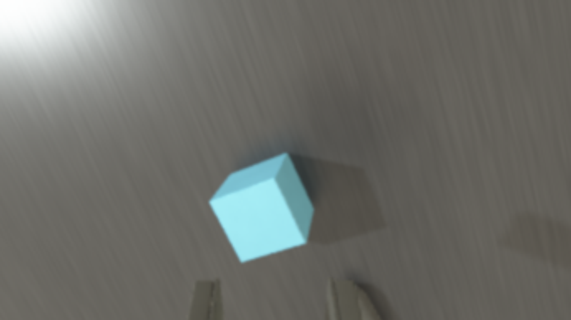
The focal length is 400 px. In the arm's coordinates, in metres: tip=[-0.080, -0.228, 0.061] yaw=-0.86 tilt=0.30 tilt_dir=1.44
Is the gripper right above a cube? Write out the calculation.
Cube: at (264, 208)
Where the gripper would land: (309, 177)
Gap right in the image ≈ -0.016 m
Gap up in the image ≈ -0.002 m
Image right, in the arm's axes = (cos(yaw), sin(yaw)) = (cos(-0.86), sin(-0.86)) = (0.652, -0.758)
Image up, in the arm's axes = (-sin(yaw), cos(yaw)) = (0.758, 0.652)
Move = gap right · image right + gap up · image up = -0.016 · (0.652, -0.758) + (-0.002) · (0.758, 0.652) = (-0.012, 0.011) m
Goal = tip + move = (-0.080, -0.228) + (-0.012, 0.011) = (-0.092, -0.217) m
Distance to move = √((-0.012)² + 0.011²) = 0.016 m
Lined up (within 0.02 m)? 0.016 < 0.02, so yes
